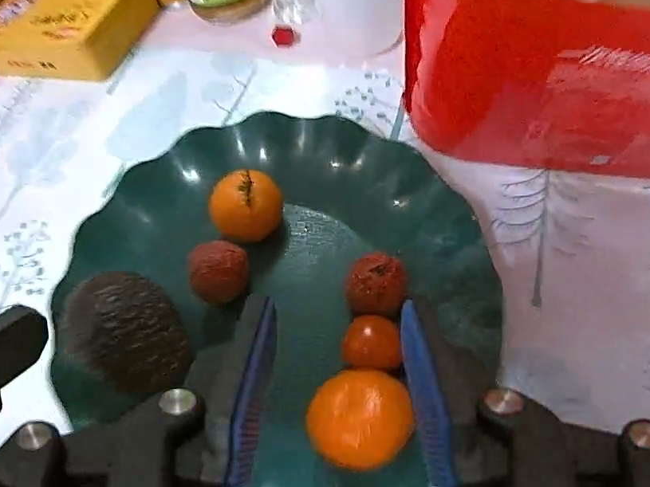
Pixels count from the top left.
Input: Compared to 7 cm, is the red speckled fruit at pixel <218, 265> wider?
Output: Nope.
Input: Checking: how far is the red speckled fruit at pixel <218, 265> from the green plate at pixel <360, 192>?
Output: ~8.7 cm.
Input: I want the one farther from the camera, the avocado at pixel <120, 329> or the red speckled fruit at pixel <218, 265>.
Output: The red speckled fruit.
